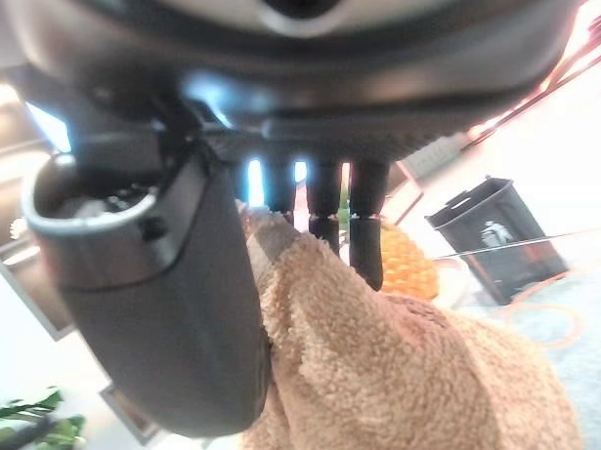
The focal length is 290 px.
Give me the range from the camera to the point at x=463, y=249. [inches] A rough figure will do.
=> Roughly 34 inches.
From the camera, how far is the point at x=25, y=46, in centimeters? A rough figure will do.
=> I'd say 4 centimeters.
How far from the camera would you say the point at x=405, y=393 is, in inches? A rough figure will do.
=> Roughly 3 inches from the viewpoint.
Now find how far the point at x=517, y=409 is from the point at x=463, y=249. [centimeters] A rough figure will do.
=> My estimate is 90 centimeters.
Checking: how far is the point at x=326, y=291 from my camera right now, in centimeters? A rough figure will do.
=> Roughly 7 centimeters from the viewpoint.
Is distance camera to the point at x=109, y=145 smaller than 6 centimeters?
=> Yes
